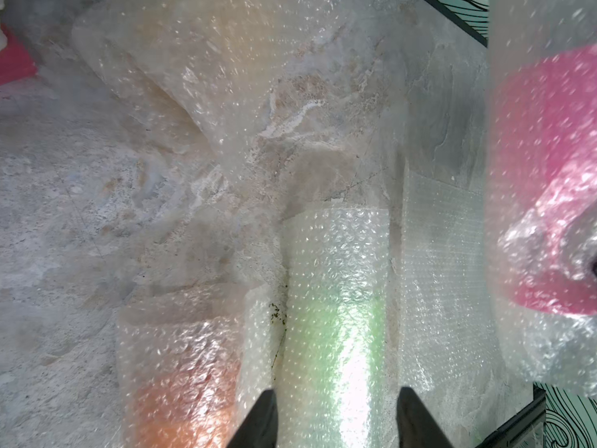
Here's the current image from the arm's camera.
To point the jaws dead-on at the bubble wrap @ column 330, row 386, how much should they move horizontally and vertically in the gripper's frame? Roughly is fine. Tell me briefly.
You'd move 1 cm left and 13 cm down.
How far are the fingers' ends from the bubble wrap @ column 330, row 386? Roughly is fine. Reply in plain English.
Distance from the fingertips to the bubble wrap @ column 330, row 386: 16 cm.
